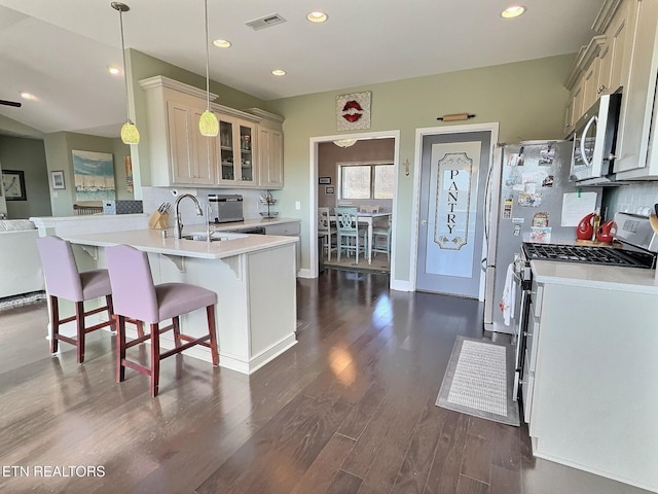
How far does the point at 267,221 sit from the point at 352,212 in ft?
6.11

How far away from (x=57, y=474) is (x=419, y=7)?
12.0 feet

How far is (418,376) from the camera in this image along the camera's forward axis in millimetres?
2416

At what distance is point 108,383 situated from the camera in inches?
89.7

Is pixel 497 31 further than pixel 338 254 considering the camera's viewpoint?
No

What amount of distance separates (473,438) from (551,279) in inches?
36.7

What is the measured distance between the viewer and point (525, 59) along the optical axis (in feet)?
12.0

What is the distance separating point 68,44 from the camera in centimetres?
367

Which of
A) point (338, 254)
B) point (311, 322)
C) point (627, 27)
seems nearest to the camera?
point (627, 27)

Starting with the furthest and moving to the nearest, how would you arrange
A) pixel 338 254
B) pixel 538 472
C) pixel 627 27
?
1. pixel 338 254
2. pixel 627 27
3. pixel 538 472

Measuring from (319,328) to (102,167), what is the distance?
7.07m

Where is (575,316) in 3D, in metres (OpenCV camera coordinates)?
(1.13, 0.32, 1.56)

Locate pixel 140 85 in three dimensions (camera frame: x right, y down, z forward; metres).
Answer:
(-1.93, -1.65, 3.48)

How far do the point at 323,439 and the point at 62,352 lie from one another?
230 cm

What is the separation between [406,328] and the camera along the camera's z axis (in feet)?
10.7

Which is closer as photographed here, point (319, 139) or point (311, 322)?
point (311, 322)

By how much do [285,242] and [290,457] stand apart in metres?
1.44

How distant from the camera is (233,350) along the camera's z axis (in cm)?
248

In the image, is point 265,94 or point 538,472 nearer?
point 538,472

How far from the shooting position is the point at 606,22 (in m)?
2.25

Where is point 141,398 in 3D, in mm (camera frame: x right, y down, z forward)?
(-1170, 945, 2117)

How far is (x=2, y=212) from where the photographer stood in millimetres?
7125

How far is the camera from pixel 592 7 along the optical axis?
2609mm
